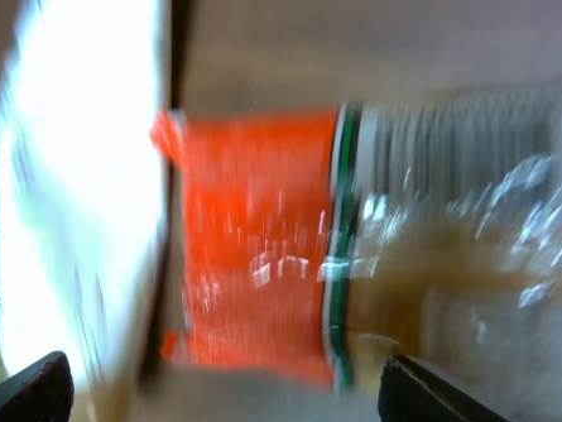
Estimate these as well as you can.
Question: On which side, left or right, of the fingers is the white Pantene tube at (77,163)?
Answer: Looks like left.

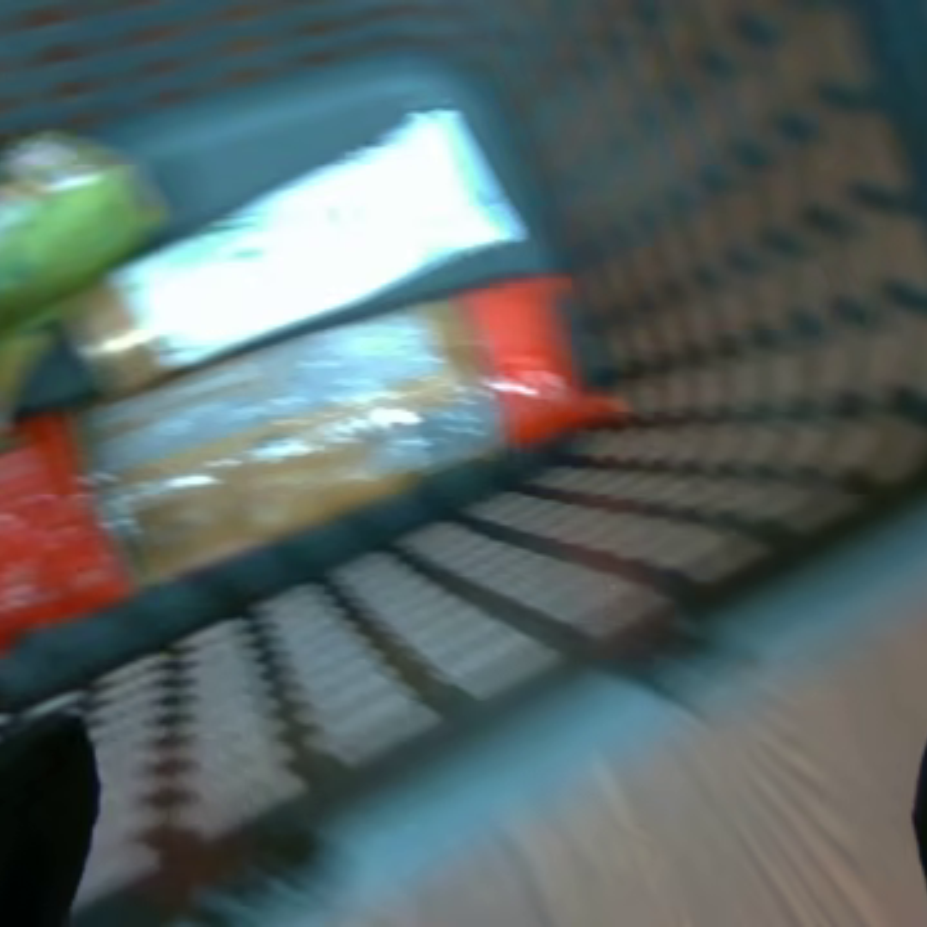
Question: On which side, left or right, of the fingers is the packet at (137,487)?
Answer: Looks like left.

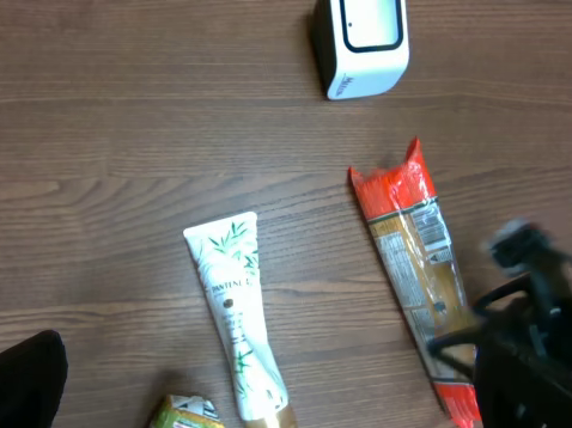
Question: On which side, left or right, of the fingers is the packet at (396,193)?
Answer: Looks like right.

